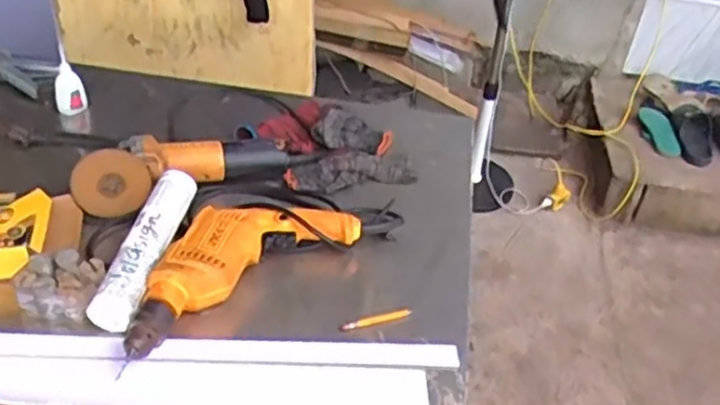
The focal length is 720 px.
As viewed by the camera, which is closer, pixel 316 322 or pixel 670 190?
pixel 316 322

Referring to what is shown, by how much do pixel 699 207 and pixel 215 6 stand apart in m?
1.479

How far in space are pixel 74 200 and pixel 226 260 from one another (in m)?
0.232

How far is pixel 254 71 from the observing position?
180.5 centimetres

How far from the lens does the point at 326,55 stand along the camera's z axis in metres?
2.397

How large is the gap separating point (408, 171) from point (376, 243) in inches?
7.02

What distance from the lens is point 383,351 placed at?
0.798m

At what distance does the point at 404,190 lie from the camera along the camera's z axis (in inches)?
39.50

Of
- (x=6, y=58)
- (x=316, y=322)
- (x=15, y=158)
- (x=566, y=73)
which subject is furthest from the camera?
(x=566, y=73)

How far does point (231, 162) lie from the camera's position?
1.015 metres

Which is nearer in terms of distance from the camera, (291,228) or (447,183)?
(291,228)

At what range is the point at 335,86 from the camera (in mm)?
2510

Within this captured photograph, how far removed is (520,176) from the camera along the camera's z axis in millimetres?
2305

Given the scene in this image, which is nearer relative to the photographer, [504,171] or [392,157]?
[392,157]

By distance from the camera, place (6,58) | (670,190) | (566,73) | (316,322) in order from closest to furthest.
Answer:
(316,322) < (6,58) < (670,190) < (566,73)

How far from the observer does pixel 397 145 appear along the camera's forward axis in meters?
1.094

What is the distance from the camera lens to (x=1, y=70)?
1120 mm

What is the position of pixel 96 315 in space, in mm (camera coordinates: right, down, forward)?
(-286, 123, 783)

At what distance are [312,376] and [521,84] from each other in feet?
6.330

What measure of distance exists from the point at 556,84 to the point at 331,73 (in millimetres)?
783

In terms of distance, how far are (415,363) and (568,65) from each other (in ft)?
6.091

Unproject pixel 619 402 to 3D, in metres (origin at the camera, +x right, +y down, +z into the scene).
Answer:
(0.618, 0.479, 1.721)

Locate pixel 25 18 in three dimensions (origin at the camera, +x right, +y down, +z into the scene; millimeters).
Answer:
(-748, -413, 1613)
